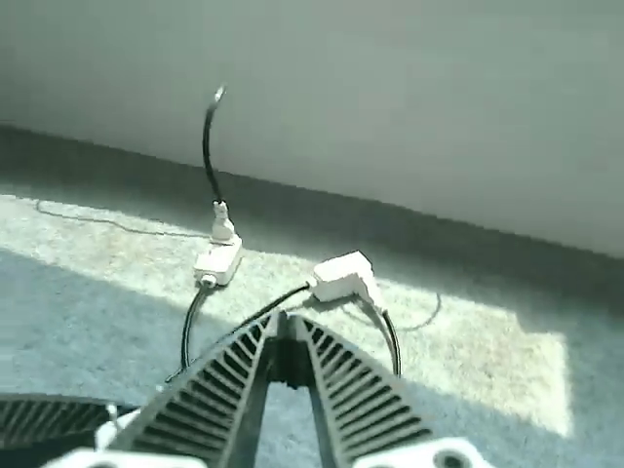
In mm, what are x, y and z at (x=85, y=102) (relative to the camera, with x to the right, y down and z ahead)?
(-284, -158, 529)

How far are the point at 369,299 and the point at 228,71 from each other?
0.893 ft

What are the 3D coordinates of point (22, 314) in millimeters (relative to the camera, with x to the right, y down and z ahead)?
(-227, 60, 333)

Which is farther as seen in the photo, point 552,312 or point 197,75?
point 197,75

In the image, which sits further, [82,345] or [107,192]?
[107,192]

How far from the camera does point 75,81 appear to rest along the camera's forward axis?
0.515 metres

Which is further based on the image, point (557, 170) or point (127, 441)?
point (557, 170)

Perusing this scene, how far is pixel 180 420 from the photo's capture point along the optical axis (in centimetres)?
8.0

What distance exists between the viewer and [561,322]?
1.209 feet

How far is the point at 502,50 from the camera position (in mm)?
363

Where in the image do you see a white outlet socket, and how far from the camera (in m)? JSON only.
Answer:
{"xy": [343, 276], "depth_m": 0.356}

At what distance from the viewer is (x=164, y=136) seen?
1.718ft

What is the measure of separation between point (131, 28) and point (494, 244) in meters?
0.431

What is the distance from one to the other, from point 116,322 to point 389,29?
326 mm

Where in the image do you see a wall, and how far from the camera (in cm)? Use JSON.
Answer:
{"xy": [390, 88], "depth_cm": 40.9}

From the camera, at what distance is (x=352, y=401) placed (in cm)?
9.0

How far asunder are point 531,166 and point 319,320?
0.247 metres

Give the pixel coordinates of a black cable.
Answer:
[290, 354]

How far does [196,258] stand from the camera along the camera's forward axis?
40.1cm

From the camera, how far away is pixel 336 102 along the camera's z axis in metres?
0.434
